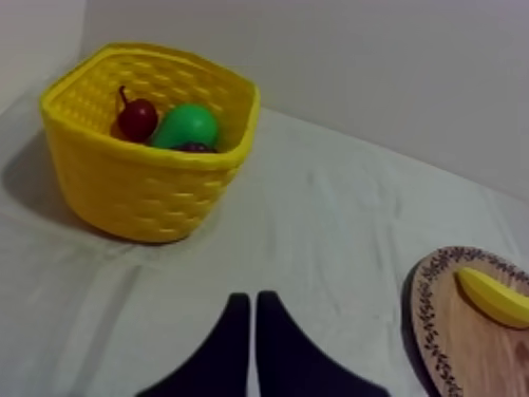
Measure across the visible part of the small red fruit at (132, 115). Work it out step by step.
Physical size ≈ 4.7 cm
Edges: (122, 133), (143, 98)
Size in the image = √((143 - 122)² + (133 - 98)²) = 41 px
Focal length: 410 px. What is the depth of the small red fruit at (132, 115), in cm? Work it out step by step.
Distance from the camera = focal length · physical size / size in the image = 410 · 4.7 / 41 = 47.0 cm
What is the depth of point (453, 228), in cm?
51.9
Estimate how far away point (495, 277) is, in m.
0.445
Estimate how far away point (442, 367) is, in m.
0.313
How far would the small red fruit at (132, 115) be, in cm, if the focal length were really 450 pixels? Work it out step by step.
Distance from the camera = focal length · physical size / size in the image = 450 · 4.7 / 41 = 51.6 cm
